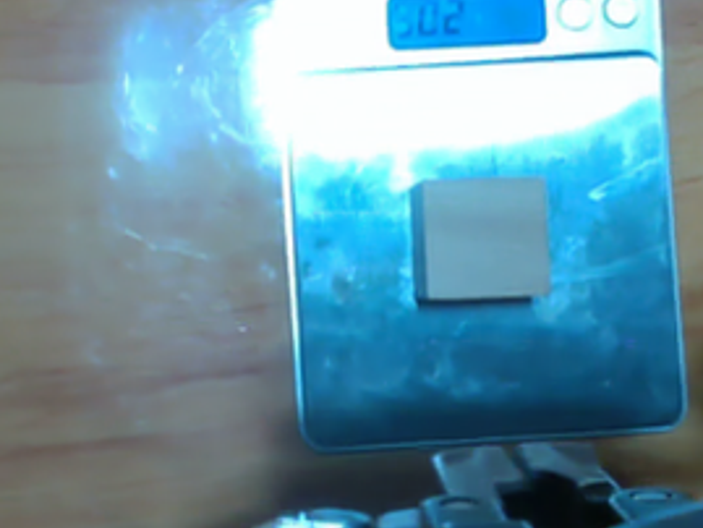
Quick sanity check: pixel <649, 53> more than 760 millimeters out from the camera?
No.

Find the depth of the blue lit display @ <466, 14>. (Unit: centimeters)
32.1 centimeters.

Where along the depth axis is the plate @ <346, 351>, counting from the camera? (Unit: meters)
0.318 meters.

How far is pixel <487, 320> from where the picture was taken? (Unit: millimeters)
319 millimeters.

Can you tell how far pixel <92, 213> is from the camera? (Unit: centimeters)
32.7 centimeters.

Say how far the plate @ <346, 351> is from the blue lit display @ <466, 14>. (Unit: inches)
3.8 inches.

